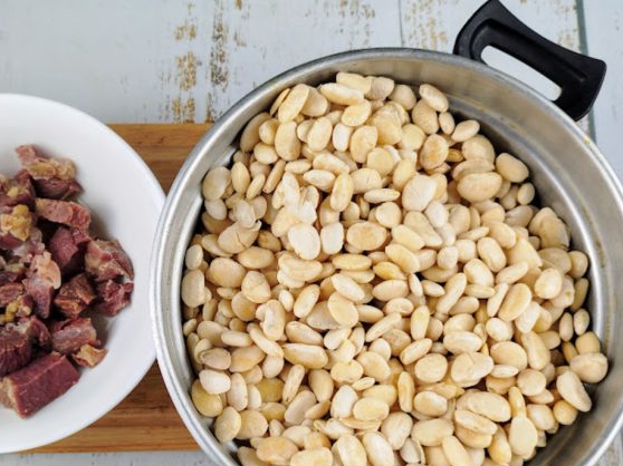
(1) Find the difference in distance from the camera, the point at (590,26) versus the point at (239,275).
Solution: 137 mm
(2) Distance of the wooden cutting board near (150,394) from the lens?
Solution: 642 mm
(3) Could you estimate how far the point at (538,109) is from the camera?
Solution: 565 mm
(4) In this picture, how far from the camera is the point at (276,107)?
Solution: 574 mm
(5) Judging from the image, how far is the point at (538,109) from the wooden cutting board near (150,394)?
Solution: 251 mm
